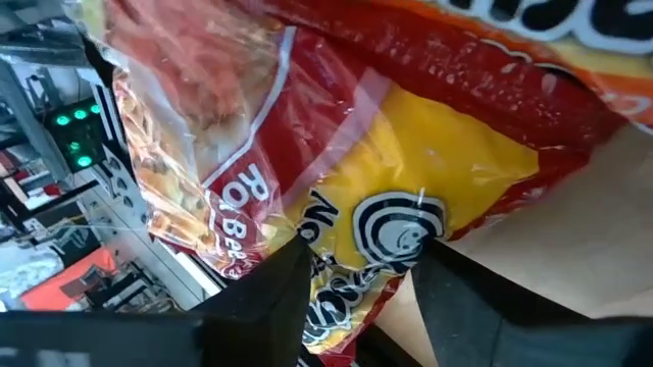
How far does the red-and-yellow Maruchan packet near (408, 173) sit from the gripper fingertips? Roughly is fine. Close to 0.04 m.
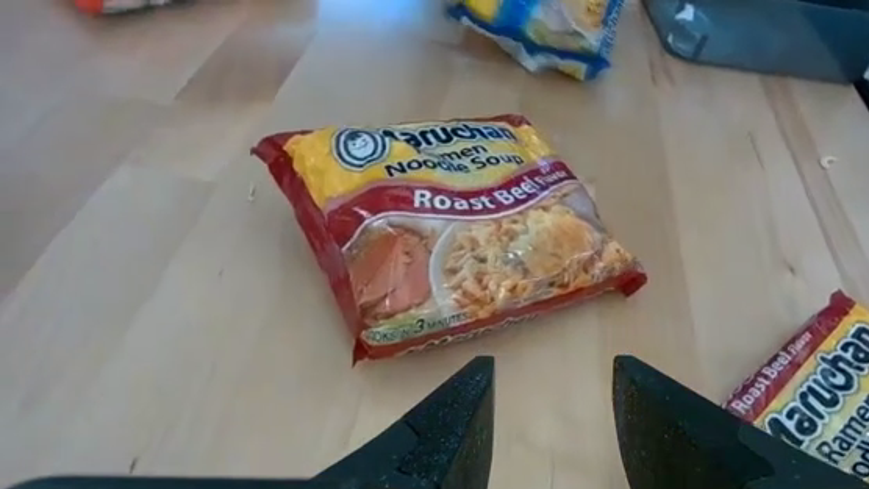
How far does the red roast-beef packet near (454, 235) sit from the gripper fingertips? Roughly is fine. Close to 0.10 m.
